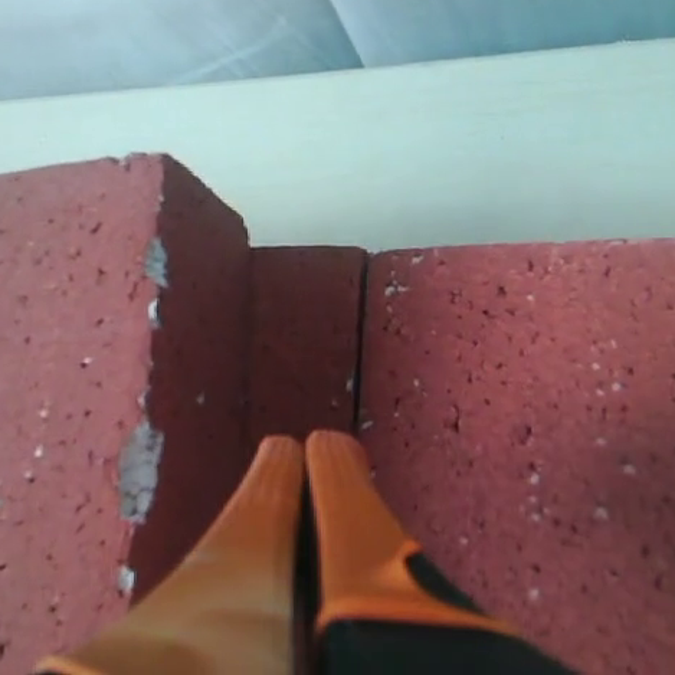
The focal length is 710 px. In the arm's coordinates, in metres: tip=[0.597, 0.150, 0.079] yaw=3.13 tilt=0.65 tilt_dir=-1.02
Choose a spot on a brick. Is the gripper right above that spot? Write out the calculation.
Brick: pixel (5, 347)
Spot straight below the gripper: (389, 472)
Gap right in the image ≈ -0.073 m
Gap up in the image ≈ 0.026 m
Image right, in the arm's axes = (cos(yaw), sin(yaw)) = (cos(3.13), sin(3.13)) = (-1.000, 0.012)
Image up, in the arm's axes = (-sin(yaw), cos(yaw)) = (-0.012, -1.000)
Move = gap right × image right + gap up × image up = -0.073 × (-1.000, 0.012) + 0.026 × (-0.012, -1.000) = (0.073, -0.027) m
New position = tip + move = (0.597, 0.150) + (0.073, -0.027) = (0.670, 0.123) m
Distance to move = √(0.073² + (-0.027)²) = 0.078 m
Lined up (within 0.02 m)? 0.078 ≥ 0.02, so no
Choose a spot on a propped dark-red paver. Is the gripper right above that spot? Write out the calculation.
Propped dark-red paver: pixel (567, 415)
Spot straight below the gripper: (389, 472)
Gap right in the image ≈ 0.040 m
Gap up in the image ≈ 0.013 m
Image right, in the arm's axes = (cos(yaw), sin(yaw)) = (cos(3.13), sin(3.13)) = (-1.000, 0.012)
Image up, in the arm's axes = (-sin(yaw), cos(yaw)) = (-0.012, -1.000)
Move = gap right × image right + gap up × image up = 0.040 × (-1.000, 0.012) + 0.013 × (-0.012, -1.000) = (-0.040, -0.013) m
New position = tip + move = (0.597, 0.150) + (-0.040, -0.013) = (0.557, 0.137) m
Distance to move = √((-0.040)² + (-0.013)²) = 0.042 m
Lined up (within 0.02 m)? 0.042 ≥ 0.02, so no
